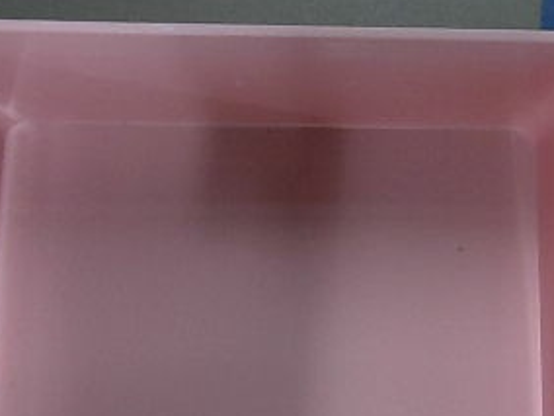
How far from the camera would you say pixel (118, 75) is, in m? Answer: 0.333
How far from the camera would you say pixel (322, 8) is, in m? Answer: 0.391
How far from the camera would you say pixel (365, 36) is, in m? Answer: 0.288
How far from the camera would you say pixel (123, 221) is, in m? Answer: 0.384
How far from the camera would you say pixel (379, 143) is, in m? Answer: 0.380
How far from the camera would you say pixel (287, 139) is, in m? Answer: 0.383
